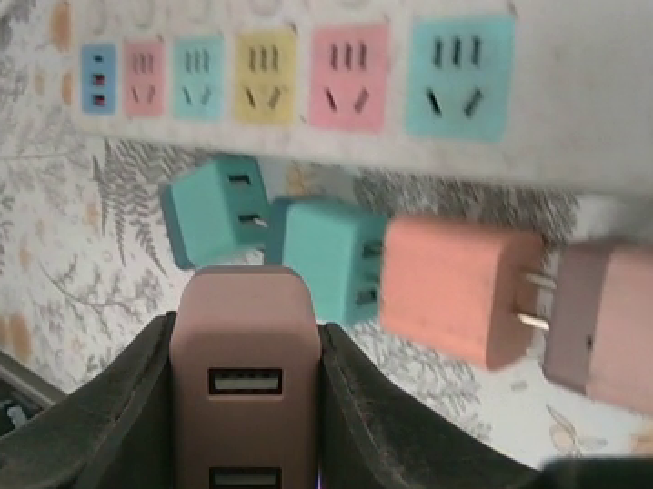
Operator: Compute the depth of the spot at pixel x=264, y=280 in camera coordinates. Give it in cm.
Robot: 13.9 centimetres
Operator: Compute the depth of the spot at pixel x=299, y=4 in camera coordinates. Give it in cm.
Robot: 24.8 centimetres
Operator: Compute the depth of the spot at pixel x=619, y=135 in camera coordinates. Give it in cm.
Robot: 17.9 centimetres
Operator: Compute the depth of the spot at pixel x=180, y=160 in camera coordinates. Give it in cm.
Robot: 35.9 centimetres
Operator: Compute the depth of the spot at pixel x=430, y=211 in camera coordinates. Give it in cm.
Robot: 25.7 centimetres
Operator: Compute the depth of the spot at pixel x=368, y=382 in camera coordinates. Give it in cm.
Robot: 10.6 centimetres
